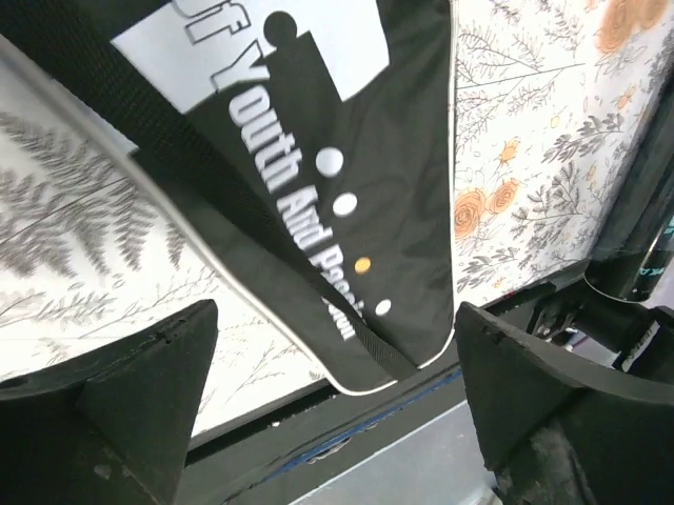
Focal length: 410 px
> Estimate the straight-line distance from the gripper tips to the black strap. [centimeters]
11.8 cm
